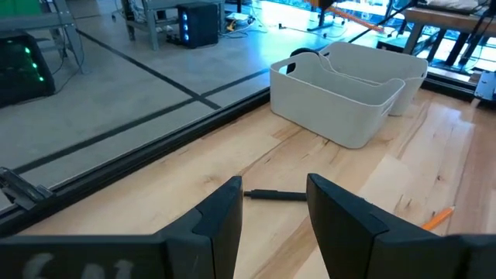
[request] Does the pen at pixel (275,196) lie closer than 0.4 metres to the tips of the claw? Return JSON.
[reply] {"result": true}
